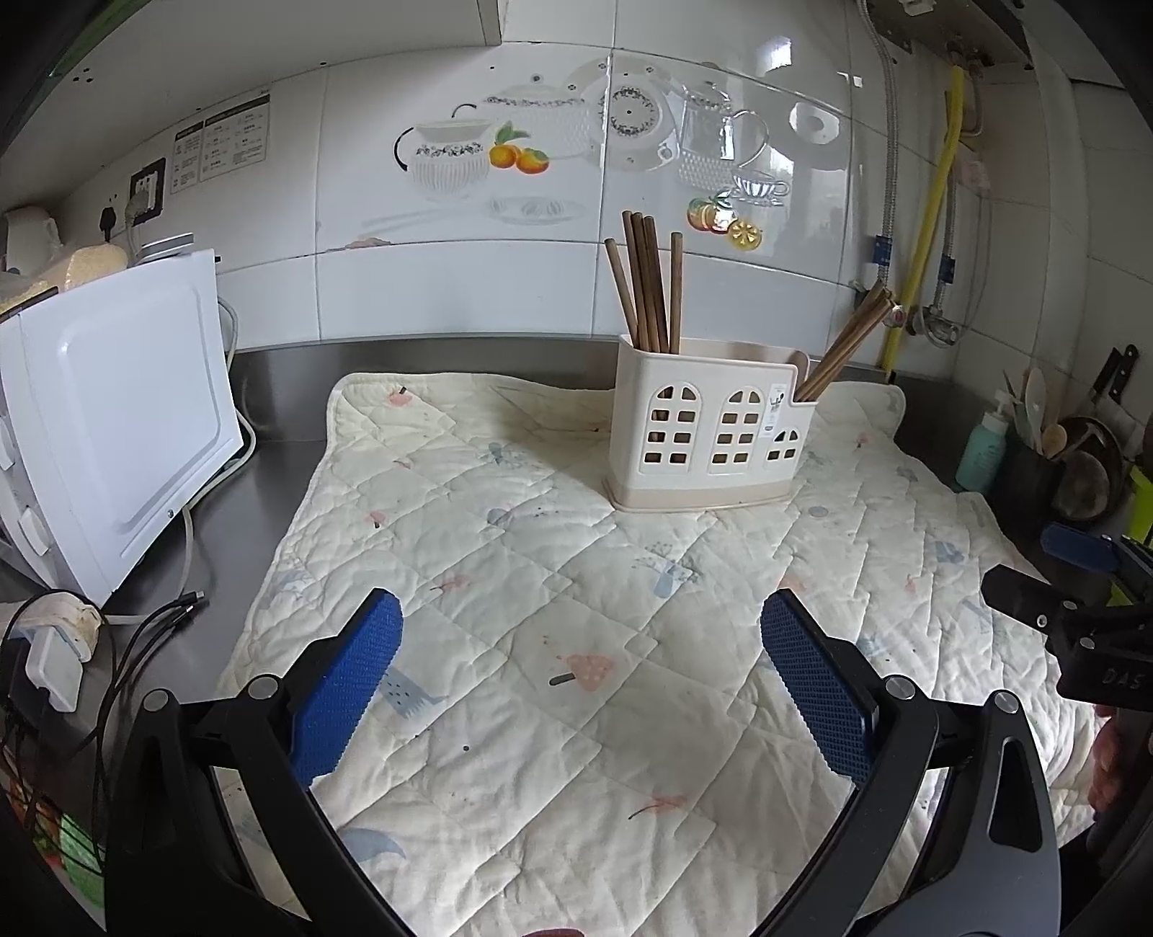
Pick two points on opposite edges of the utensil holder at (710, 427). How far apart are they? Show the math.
Actual size ≈ 15.7 cm
Edges: (706, 508), (719, 340)
Size in pixels = sqrt((719 - 706)^2 + (508 - 340)^2) = 169 px
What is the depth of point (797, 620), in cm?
9.0
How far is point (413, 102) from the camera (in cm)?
33.7
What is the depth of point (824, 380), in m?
0.35
